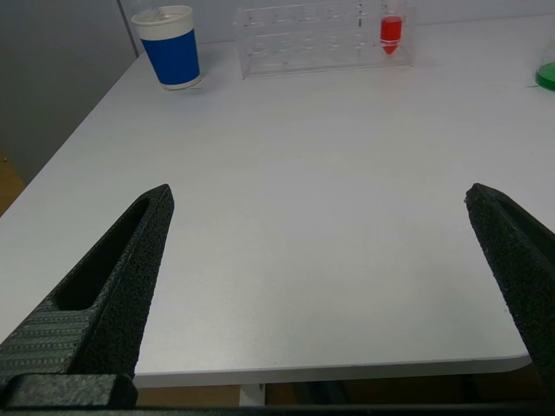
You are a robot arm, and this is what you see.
Need depth of the surface at (147, 382) from the camera.
Options: 41.1 centimeters | 23.0 centimeters | 73.6 centimeters
=> 23.0 centimeters
Which of these is closer to the viewer: the surface at (202, 179) or the surface at (13, 172)?
Options: the surface at (202, 179) | the surface at (13, 172)
=> the surface at (202, 179)
Between the surface at (147, 382) and the surface at (395, 354), what's the distance?
Options: 23.8 centimeters | 14.9 centimeters
=> 14.9 centimeters
distance from the surface at (399, 183) to the surface at (13, 172)?
Options: 503.3 centimeters | 231.5 centimeters
=> 231.5 centimeters
how much deeper in the frame is the surface at (399, 183) than the surface at (395, 354)
Options: 62.5 centimeters | 20.2 centimeters | 11.5 centimeters | 35.5 centimeters
=> 11.5 centimeters
Pick the farther one: the surface at (337, 32) or the surface at (462, 114).
Options: the surface at (337, 32) | the surface at (462, 114)
=> the surface at (337, 32)
Estimate how far the surface at (202, 179) lies from the surface at (337, 32) in the physical scene.
Options: 65.0 centimeters | 12.7 centimeters | 37.8 centimeters | 21.9 centimeters
=> 37.8 centimeters
